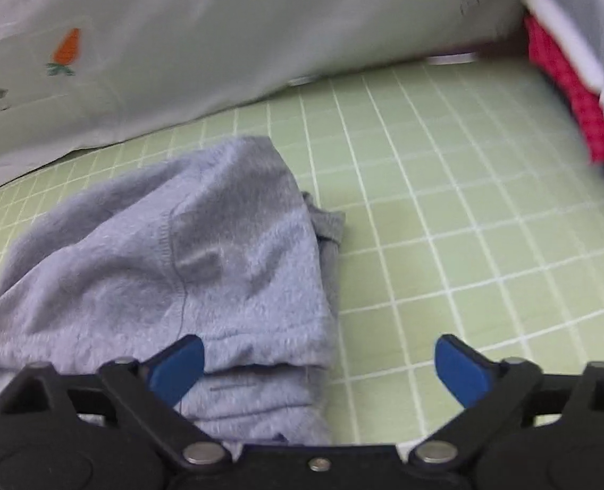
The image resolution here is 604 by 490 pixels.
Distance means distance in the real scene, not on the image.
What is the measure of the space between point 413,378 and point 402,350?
0.02 metres

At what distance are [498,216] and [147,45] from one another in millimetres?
371

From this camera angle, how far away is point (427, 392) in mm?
213

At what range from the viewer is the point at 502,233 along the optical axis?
10.71 inches

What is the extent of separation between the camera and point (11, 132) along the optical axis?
1.366 feet

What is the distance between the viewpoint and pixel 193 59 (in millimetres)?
383

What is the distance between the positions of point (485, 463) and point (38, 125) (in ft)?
1.81

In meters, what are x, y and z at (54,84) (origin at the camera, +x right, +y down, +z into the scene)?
(-0.287, -0.183, 0.366)

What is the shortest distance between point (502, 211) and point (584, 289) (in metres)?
0.09

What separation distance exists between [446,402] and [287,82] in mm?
369

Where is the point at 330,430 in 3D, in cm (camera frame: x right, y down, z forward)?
(1.5, 10.7, 21.2)

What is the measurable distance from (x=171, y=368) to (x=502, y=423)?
0.09 meters

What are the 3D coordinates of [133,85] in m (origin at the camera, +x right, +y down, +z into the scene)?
(-0.193, -0.179, 0.396)

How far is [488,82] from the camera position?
1.298 feet

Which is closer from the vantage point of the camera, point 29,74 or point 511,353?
point 511,353

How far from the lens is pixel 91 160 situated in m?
0.44

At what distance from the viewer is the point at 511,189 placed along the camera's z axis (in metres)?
0.29

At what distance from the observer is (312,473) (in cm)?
5.3

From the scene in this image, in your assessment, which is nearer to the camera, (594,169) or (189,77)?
(594,169)

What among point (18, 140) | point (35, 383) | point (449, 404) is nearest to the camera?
point (35, 383)

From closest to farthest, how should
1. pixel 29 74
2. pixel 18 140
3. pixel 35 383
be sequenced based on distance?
pixel 35 383
pixel 29 74
pixel 18 140

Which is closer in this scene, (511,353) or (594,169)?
(511,353)

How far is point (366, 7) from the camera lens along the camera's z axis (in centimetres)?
34.4
